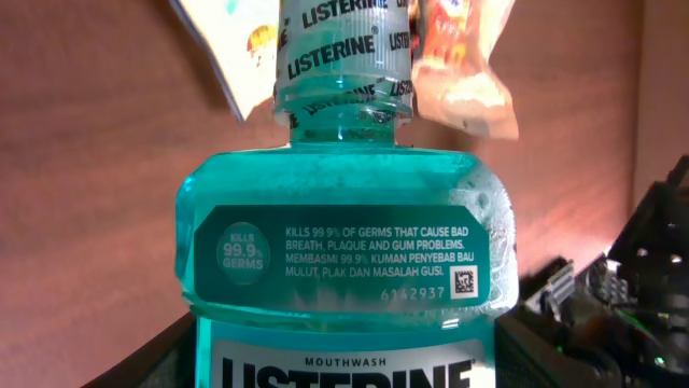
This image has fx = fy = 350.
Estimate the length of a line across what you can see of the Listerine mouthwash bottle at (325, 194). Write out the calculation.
Real size ~ 6.7 cm
Edges: (178, 194), (506, 194)
Size in pixels = 506 - 178 = 328 px
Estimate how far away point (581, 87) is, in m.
0.606
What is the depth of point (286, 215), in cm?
6.5
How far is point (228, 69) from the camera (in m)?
0.250
